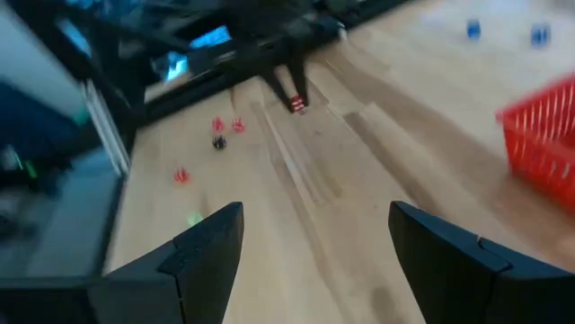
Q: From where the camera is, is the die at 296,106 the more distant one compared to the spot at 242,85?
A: nope
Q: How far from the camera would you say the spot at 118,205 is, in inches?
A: 15.5 inches
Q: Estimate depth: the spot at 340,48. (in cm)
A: 49.4 centimeters
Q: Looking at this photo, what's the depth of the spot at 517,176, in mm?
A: 235 millimeters
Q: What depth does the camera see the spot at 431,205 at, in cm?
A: 24.3 centimeters
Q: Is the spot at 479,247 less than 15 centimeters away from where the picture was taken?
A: yep
